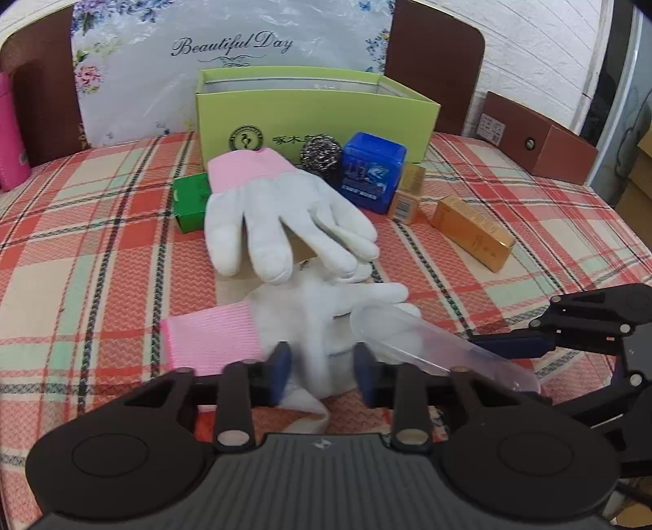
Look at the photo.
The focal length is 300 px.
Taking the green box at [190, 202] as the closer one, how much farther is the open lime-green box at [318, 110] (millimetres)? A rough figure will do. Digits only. 49
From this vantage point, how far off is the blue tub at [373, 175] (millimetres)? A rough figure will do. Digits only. 251
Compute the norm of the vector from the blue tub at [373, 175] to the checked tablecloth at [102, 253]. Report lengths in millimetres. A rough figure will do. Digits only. 240
